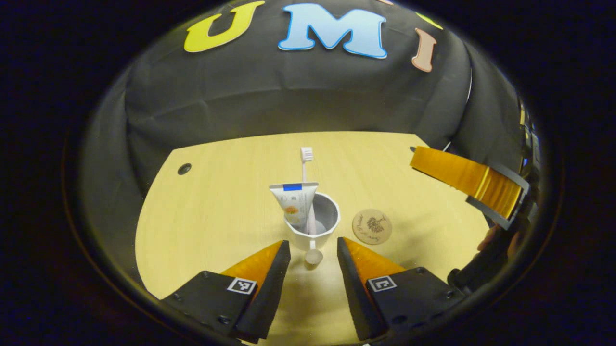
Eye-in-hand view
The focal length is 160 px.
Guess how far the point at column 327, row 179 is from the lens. Approximately 0.390 m
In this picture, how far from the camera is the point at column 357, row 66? Approximately 0.381 m
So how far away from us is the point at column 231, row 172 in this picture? Approximately 0.381 m
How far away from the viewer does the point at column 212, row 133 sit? Approximately 0.516 m
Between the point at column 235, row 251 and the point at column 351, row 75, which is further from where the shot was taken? The point at column 351, row 75
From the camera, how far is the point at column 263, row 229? Approximately 0.275 m
